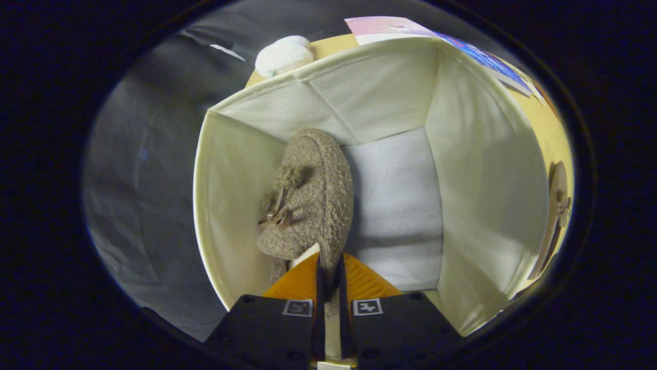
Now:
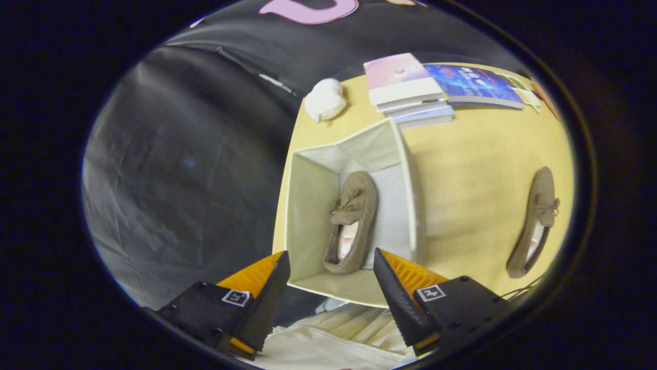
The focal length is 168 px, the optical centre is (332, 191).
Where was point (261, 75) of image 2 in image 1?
[212, 45]
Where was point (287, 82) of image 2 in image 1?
[242, 51]
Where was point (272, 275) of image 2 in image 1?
on the gripper
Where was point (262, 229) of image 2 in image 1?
hidden
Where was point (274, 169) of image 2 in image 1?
hidden
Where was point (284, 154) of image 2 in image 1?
hidden
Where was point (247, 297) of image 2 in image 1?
on the gripper
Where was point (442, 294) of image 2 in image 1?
on the gripper
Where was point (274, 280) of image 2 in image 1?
on the gripper
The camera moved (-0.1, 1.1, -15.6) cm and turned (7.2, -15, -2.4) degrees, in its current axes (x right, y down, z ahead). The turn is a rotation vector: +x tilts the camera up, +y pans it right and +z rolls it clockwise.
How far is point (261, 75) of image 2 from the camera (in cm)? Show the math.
Same point in image 1: (212, 45)
Lens distortion: too large to triangulate
Depth: about 54.5 cm
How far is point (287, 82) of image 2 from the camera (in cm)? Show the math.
Same point in image 1: (242, 51)
Lens distortion: too large to triangulate
Depth: about 66.0 cm
